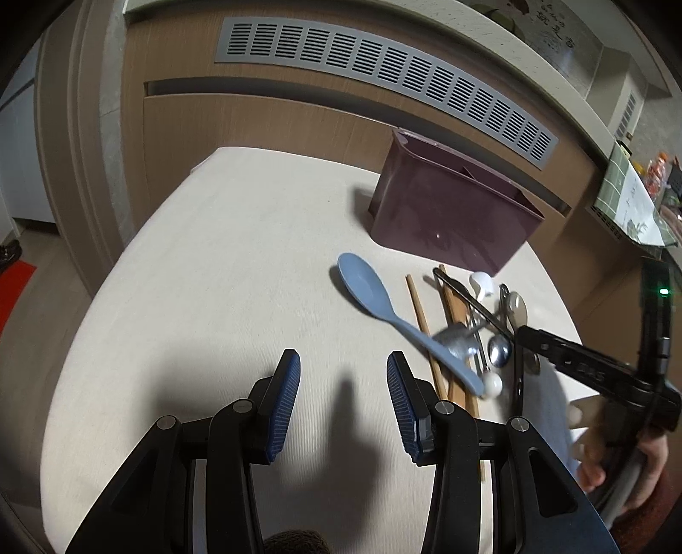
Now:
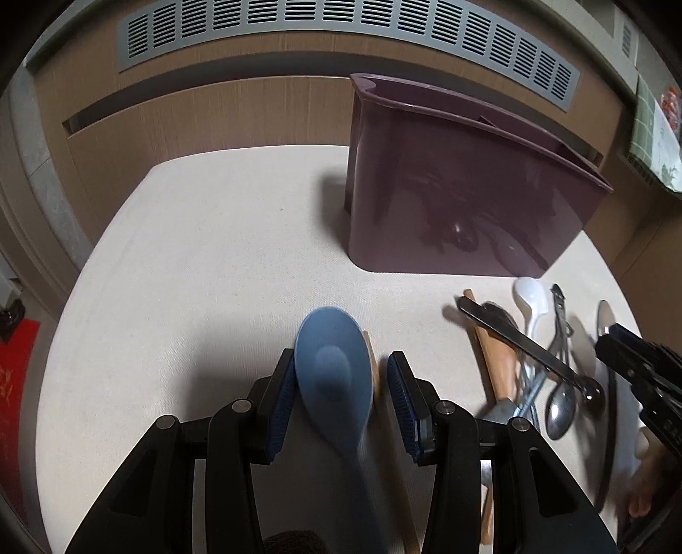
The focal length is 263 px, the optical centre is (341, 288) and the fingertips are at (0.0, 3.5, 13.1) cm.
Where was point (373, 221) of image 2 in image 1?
[388, 220]
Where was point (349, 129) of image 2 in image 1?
[382, 162]
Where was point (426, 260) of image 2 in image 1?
[417, 248]
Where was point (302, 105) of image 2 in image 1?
[346, 135]
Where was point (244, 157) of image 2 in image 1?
[298, 161]
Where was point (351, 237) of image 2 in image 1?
[374, 226]
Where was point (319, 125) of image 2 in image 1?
[354, 153]
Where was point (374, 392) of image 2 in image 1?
[385, 297]
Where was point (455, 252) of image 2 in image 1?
[435, 248]
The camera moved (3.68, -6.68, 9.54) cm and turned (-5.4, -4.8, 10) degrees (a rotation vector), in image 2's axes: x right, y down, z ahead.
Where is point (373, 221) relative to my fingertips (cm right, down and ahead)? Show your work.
Match in image 1: (388, 220)
Lens distortion: too large to triangulate
Depth by eye ≈ 13.6 cm
Right of the camera = (x - centre x) · depth / focal length = (373 - 341) · 13.6 / 263 = 1.7 cm
Down from the camera = (y - centre y) · depth / focal length = (221 - 288) · 13.6 / 263 = -3.5 cm
Offset = (right, down, depth) - fingertips = (1.7, -3.5, 13.6) - (0.0, 3.5, 13.1) = (1.7, -7.0, 0.5) cm
Between the fingers? no
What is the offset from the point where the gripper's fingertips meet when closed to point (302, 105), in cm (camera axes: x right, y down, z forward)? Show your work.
Match in image 1: (346, 135)
Lens distortion: too large to triangulate
Depth by eye ≈ 23.5 cm
Right of the camera ≈ -4.3 cm
Down from the camera ≈ -20.1 cm
Offset = (right, down, depth) - fingertips = (-4.3, -20.1, 23.5) - (0.0, 3.5, 13.1) = (-4.3, -23.6, 10.4) cm
Between the fingers? no
